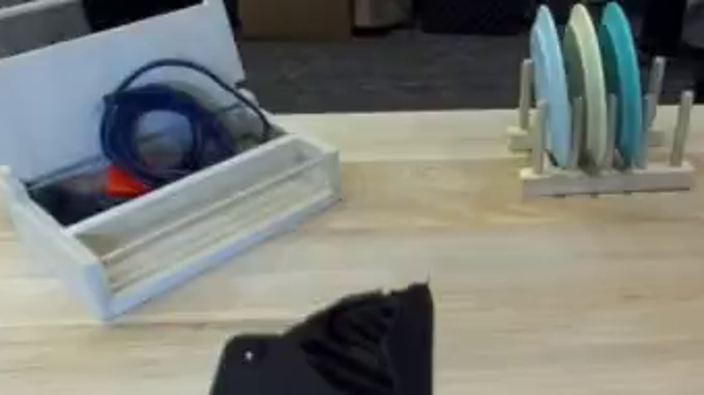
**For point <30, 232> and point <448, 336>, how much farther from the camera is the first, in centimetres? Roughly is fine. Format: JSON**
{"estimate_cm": 7}

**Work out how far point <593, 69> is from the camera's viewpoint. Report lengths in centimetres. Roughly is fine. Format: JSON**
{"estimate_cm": 48}

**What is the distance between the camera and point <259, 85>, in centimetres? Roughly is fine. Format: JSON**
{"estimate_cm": 284}

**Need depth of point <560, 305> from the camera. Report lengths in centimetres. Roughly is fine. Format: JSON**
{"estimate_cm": 44}

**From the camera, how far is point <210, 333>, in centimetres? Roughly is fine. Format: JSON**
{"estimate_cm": 44}

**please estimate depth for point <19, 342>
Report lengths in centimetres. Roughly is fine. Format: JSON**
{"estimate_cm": 45}

